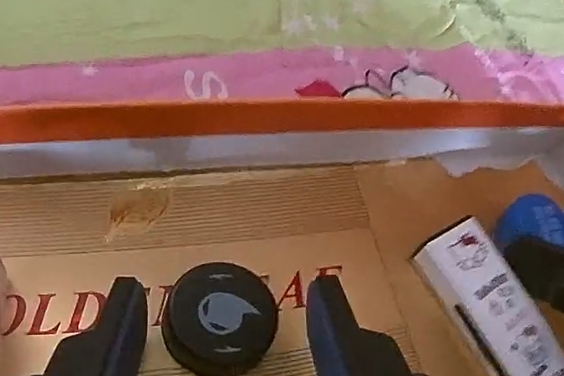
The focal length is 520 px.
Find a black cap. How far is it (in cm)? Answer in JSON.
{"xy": [218, 323], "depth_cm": 12.3}
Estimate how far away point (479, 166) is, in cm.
18.4
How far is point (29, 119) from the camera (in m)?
0.13
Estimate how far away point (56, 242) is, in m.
0.14
